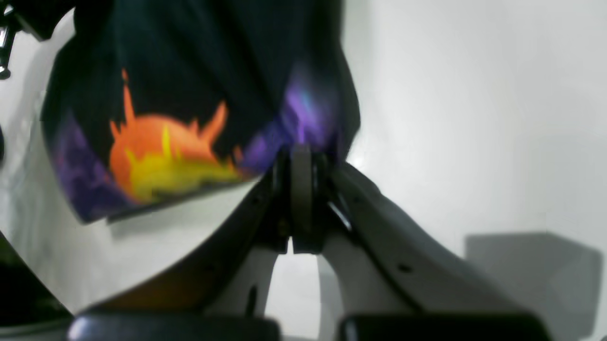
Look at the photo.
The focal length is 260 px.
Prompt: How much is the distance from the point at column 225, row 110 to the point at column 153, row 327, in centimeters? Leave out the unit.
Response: 14

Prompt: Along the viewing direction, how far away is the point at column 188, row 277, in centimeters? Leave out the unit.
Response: 5

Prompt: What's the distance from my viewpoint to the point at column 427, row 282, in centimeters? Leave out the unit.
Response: 5

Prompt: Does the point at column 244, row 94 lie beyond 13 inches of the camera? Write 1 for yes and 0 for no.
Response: 0

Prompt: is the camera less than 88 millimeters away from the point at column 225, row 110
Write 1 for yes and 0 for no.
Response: 0

